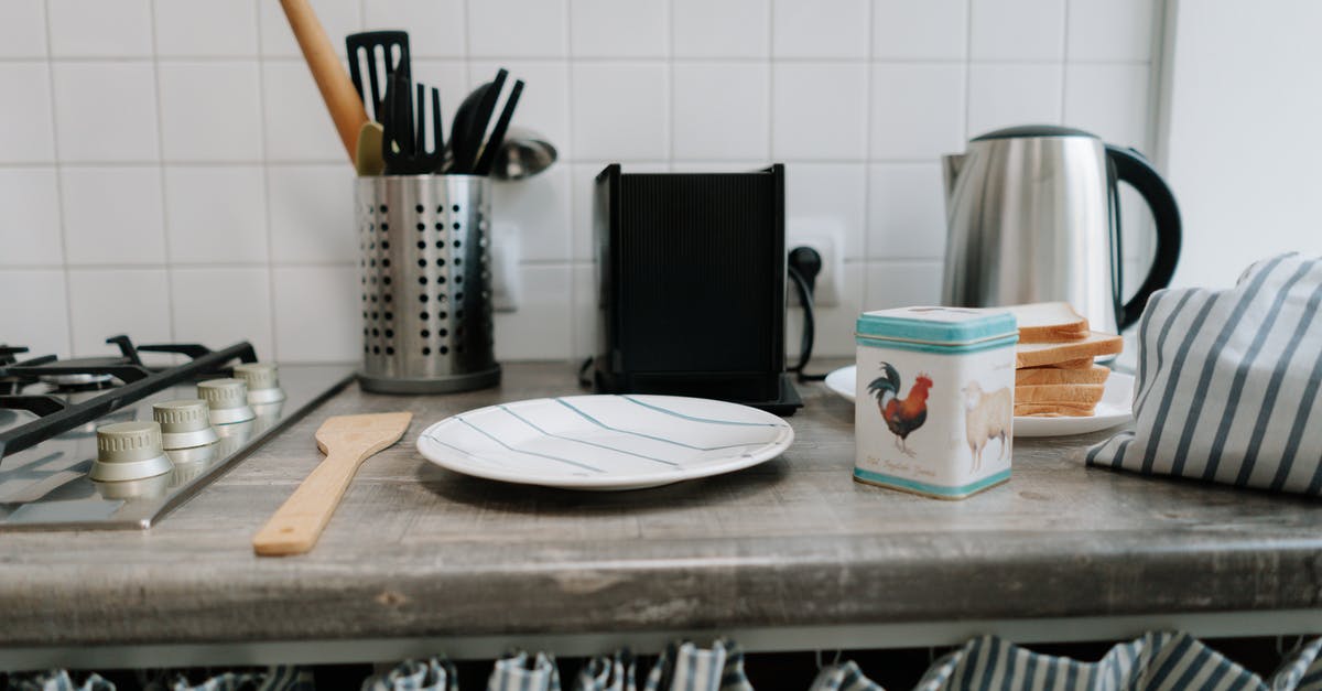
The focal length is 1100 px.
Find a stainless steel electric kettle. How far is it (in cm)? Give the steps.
Position in the image: (1049, 223)
Edge pixels: (945, 204), (1178, 247)
Size in pixels = sqrt((1178 - 945)**2 + (247 - 204)**2) = 237 px
Real size ~ 22.3 cm
Distance = focal length * real size / size in pixels = 1100 * 22.3 / 237 = 103.5 cm
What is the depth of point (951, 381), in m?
0.660
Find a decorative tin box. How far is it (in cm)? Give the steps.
Position in the image: (934, 399)
Edge pixels: (928, 495), (940, 308)
Size in pixels = sqrt((940 - 928)**2 + (495 - 308)**2) = 187 px
Real size ~ 11.6 cm
Distance = focal length * real size / size in pixels = 1100 * 11.6 / 187 = 68.2 cm
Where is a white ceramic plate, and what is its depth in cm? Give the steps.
Position in the image: (606, 440)
Edge pixels: (418, 445), (793, 436)
Size in pixels = sqrt((793 - 418)**2 + (445 - 436)**2) = 375 px
Real size ~ 26.5 cm
Distance = focal length * real size / size in pixels = 1100 * 26.5 / 375 = 77.7 cm
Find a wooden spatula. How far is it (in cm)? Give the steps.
Position in the image: (328, 481)
Edge pixels: (266, 554), (382, 413)
Size in pixels = sqrt((382 - 266)**2 + (554 - 413)**2) = 183 px
Real size ~ 11.6 cm
Distance = focal length * real size / size in pixels = 1100 * 11.6 / 183 = 69.7 cm
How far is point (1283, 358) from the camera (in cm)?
68.2
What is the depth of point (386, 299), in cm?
101.9
